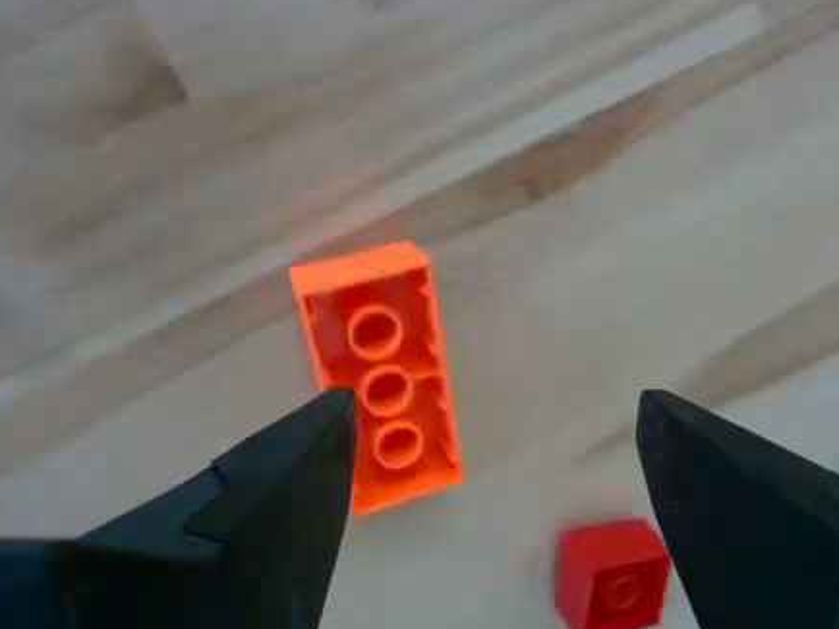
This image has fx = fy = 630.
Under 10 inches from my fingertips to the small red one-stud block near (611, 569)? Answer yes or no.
yes

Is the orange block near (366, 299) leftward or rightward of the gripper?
left

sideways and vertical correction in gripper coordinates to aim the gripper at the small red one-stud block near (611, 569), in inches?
right: 1.7 inches; down: 3.7 inches

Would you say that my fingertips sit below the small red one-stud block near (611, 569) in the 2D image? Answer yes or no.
no

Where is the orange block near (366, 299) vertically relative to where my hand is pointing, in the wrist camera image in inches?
up: 0.3 inches

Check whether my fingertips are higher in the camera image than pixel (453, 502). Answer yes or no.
yes

